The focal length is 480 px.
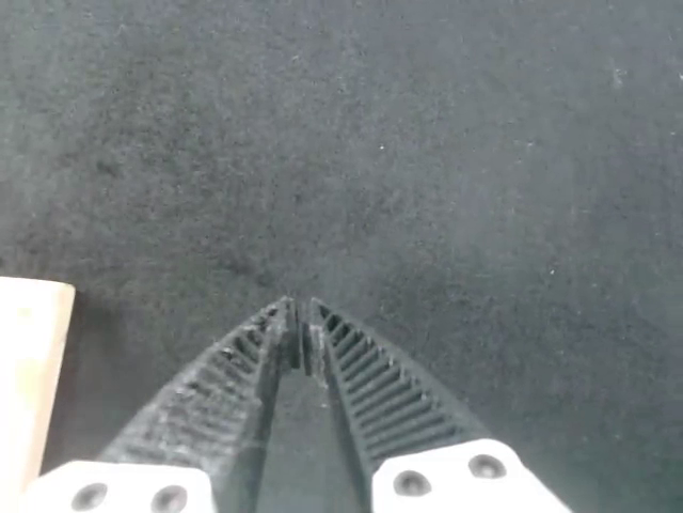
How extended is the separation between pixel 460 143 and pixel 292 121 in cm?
6.6

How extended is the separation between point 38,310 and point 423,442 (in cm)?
14.2

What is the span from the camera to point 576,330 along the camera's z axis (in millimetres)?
175

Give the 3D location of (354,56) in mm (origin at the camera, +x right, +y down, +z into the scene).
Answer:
(8, -77, 196)

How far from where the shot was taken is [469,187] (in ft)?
0.608

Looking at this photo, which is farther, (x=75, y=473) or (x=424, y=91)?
(x=424, y=91)

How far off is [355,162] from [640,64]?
124 millimetres

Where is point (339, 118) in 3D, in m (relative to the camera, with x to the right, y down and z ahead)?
(0.002, -0.051, 0.190)

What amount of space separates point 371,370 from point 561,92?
5.94 inches

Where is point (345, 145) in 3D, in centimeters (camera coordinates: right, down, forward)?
(0.4, -3.9, 18.8)

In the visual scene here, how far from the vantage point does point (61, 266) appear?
0.176m

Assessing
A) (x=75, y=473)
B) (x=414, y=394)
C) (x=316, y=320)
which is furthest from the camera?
(x=316, y=320)

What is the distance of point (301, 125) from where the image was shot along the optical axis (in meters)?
0.189

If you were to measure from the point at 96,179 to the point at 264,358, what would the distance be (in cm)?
11.8

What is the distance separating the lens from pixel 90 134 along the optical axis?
187 mm

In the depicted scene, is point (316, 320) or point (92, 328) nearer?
point (316, 320)

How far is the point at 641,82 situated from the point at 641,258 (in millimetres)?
72

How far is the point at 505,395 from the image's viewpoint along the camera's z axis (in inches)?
6.69

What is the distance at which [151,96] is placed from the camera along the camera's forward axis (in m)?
0.191

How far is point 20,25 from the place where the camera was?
0.645 feet

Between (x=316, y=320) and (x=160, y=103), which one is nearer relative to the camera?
(x=316, y=320)

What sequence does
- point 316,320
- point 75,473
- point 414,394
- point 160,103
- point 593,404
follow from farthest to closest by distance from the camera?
1. point 160,103
2. point 593,404
3. point 316,320
4. point 414,394
5. point 75,473

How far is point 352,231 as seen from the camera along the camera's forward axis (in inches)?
7.12
